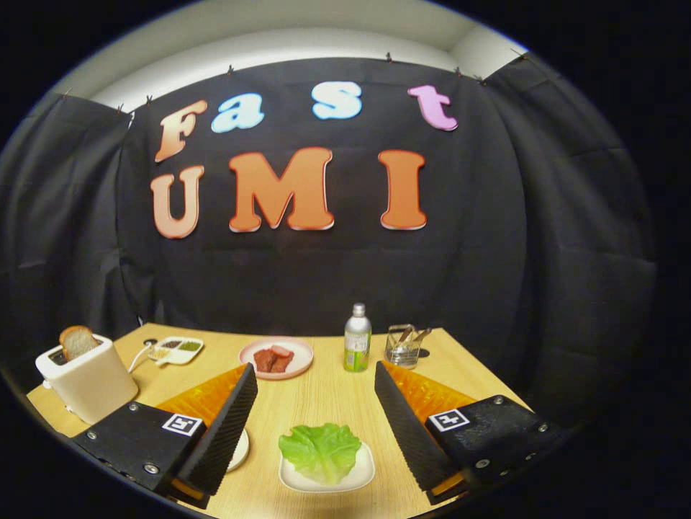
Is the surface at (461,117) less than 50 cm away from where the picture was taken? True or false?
False

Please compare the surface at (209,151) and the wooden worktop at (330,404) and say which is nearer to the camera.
The wooden worktop at (330,404)

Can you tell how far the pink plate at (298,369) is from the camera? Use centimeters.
Around 48.9 cm

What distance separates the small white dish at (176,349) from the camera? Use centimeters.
Around 50.0 cm

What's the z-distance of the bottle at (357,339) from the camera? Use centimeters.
Around 50.0 cm

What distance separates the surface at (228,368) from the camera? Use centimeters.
Around 49.0 cm

